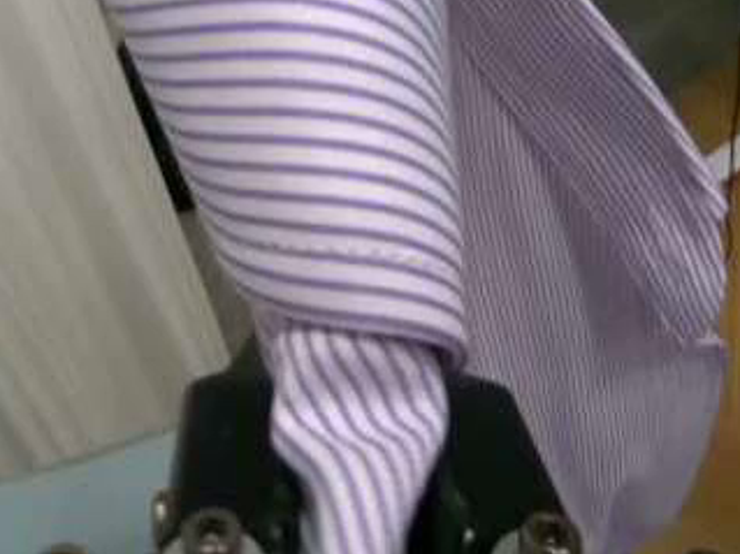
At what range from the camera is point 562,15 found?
0.513 ft

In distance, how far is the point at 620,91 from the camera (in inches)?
6.29

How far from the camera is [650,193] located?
0.17m

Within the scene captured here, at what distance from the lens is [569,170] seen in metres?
0.17

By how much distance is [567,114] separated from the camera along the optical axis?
164 millimetres

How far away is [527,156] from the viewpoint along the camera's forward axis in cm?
17.0

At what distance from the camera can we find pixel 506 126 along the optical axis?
16.8 cm

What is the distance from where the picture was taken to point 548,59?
0.526 ft

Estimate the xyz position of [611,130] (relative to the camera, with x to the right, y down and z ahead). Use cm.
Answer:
(4.8, -2.2, 16.3)

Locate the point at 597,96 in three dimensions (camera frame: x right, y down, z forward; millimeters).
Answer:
(44, -27, 161)

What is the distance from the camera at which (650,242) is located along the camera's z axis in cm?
16.9

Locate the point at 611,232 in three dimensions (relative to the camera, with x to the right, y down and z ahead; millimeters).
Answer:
(51, -6, 171)
